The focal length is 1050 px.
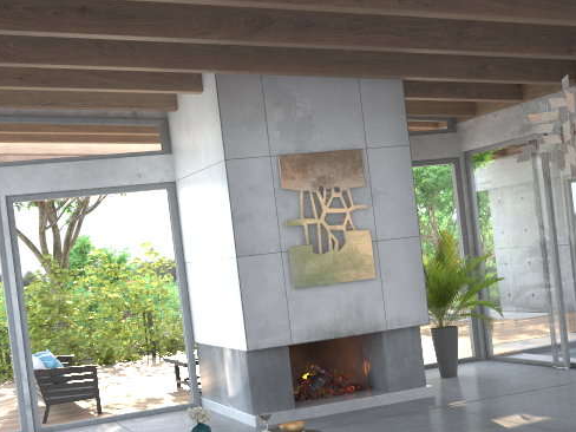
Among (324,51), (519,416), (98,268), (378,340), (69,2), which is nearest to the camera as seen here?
(69,2)

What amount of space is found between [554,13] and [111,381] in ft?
21.5

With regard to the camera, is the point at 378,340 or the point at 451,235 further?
the point at 451,235

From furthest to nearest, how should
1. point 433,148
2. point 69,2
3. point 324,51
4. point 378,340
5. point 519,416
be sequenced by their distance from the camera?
point 433,148 > point 378,340 > point 324,51 > point 519,416 > point 69,2

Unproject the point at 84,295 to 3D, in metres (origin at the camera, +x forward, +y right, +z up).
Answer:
(12.00, -2.33, -0.91)

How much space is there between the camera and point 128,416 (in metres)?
12.0

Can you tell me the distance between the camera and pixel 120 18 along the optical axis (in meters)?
8.35

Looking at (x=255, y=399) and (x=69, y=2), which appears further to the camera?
(x=255, y=399)

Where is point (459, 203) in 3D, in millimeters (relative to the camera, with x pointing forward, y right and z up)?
(13660, 2245, 159)

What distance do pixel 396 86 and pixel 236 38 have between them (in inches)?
114

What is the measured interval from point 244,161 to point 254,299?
54.3 inches

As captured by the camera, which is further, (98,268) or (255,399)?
(98,268)

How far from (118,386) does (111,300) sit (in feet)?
3.28

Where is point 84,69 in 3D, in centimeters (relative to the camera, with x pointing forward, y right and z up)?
(955, -183, 131)

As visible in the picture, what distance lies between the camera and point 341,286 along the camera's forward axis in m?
10.8

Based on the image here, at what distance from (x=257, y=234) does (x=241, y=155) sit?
80 cm

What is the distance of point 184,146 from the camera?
11.8 meters

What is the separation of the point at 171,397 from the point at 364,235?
10.6ft

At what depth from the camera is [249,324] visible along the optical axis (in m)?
10.4

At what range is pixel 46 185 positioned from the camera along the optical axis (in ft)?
39.0

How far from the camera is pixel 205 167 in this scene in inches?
437

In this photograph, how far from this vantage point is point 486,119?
12974mm

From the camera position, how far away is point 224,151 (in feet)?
34.2
